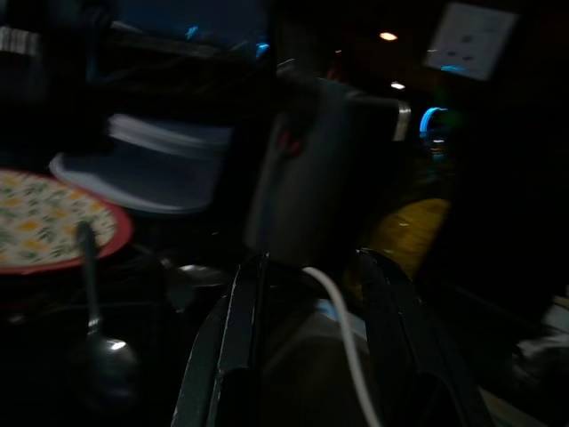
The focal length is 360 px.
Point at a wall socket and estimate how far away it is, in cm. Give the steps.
Pixel: (468, 42)
Endpoints: (439, 26), (500, 52)
Size in the image = √((500 - 439)² + (52 - 26)²) = 66 px
Actual size ≈ 8.5 cm
Depth = focal length × actual size / size in the image = 360 × 8.5 / 66 = 46.4 cm
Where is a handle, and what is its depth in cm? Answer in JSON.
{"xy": [90, 277], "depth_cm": 25.5}
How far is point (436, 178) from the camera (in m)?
0.434
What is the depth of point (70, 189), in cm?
39.9
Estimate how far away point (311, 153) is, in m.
0.430
